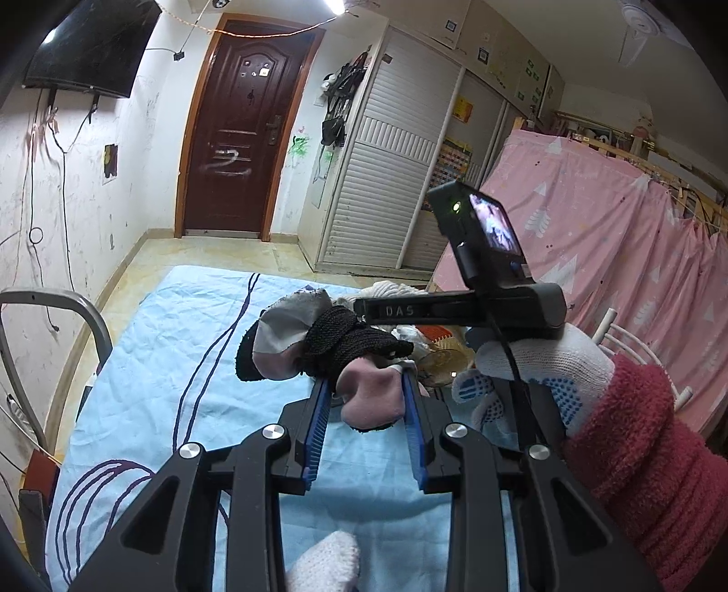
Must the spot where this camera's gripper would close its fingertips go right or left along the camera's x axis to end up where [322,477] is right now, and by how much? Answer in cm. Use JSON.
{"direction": "left", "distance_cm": 2.6}

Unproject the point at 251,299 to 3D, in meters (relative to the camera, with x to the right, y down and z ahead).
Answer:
(-0.125, -0.012, 0.290)

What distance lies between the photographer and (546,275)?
1.283 meters

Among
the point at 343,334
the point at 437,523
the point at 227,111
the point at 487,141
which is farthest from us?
the point at 487,141

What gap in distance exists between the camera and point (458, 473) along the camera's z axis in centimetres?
6.3

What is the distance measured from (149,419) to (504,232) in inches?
11.63

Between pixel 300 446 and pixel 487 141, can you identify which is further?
pixel 487 141

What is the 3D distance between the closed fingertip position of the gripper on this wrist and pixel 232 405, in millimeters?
111

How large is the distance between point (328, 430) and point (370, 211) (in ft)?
6.629

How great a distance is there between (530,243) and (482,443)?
163.1cm

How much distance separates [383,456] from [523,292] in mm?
143

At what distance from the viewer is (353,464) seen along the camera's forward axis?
0.166 meters

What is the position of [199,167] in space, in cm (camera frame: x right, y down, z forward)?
(-137.6, -118.9, 180.6)

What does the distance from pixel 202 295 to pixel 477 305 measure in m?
0.268

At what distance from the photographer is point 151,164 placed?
153.3 centimetres

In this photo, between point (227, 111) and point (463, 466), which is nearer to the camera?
point (463, 466)

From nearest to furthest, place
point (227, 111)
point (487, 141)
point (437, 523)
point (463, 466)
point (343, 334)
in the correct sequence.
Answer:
point (463, 466)
point (343, 334)
point (437, 523)
point (227, 111)
point (487, 141)

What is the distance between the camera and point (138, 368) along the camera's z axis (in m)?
0.165

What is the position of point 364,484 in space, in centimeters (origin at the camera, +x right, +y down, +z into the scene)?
(-0.1, 11.1, 15.4)

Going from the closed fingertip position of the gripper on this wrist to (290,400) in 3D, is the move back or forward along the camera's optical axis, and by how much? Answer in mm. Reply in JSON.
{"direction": "forward", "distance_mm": 68}

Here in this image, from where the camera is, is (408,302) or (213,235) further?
(213,235)

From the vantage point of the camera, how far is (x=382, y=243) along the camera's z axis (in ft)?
7.341

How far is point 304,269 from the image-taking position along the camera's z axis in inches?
84.36

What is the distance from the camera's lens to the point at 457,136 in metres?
1.943

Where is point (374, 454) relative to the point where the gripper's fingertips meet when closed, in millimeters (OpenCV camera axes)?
(7, 66, 46)

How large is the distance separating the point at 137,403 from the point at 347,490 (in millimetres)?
158

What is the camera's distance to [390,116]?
1.624 metres
